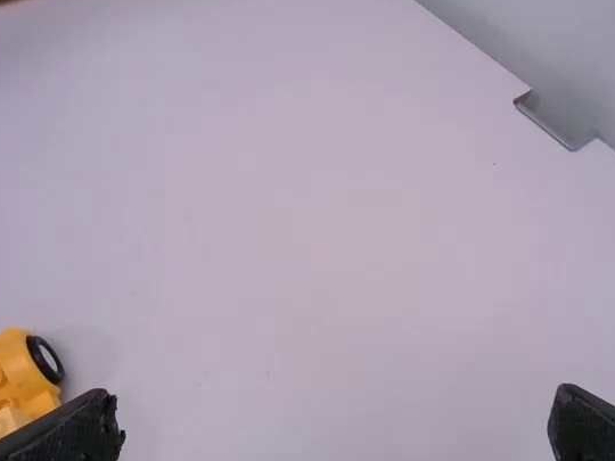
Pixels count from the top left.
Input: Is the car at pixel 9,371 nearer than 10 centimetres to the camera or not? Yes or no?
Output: No.
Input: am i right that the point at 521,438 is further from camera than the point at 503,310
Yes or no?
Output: No.
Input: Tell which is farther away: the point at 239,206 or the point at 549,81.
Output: Farther: the point at 549,81
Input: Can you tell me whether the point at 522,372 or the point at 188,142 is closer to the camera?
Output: Looks like the point at 522,372.
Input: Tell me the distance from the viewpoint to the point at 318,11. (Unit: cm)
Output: 41.6 centimetres from the camera.
